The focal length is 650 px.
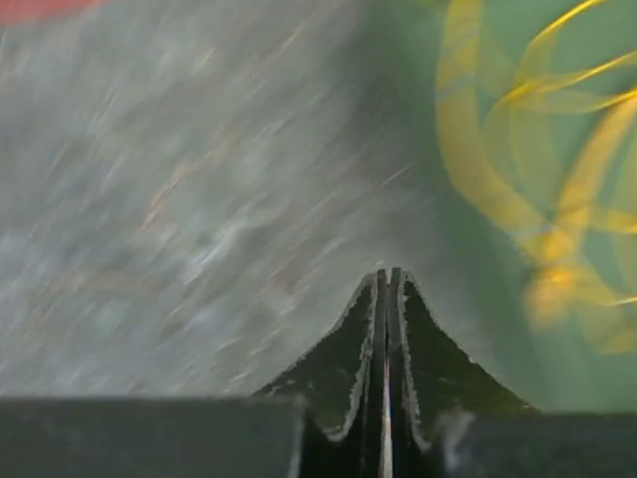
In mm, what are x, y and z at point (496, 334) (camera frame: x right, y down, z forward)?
(63, 34, 224)

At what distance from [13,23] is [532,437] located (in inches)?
9.31

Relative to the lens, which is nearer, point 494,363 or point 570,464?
point 570,464

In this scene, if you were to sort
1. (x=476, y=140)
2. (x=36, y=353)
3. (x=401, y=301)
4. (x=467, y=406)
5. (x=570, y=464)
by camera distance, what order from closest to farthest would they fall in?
(x=570, y=464)
(x=467, y=406)
(x=401, y=301)
(x=36, y=353)
(x=476, y=140)

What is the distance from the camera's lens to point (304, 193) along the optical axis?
0.226 meters

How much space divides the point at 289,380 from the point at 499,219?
0.524ft

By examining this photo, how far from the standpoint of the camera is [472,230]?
0.747 feet

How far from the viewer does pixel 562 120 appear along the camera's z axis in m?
0.237

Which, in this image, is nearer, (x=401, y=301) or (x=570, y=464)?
(x=570, y=464)

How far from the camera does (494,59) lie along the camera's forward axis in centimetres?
23.7

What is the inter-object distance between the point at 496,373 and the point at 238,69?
0.462 feet

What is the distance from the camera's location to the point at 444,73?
9.22 inches

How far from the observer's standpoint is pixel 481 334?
0.739 ft

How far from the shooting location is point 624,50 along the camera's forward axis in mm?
242

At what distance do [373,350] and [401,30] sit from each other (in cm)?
16.8

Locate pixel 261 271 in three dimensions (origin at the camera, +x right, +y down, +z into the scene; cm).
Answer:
(-1.8, 1.1, 22.2)

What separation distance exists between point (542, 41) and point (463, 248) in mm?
89

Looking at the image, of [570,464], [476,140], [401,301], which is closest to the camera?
[570,464]

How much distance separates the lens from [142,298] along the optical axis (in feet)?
0.711

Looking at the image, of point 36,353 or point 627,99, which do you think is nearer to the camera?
point 36,353

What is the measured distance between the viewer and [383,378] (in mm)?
88

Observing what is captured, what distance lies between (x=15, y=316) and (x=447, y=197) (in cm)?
14.6

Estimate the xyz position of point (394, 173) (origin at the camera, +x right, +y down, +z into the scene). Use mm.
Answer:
(28, -24, 230)
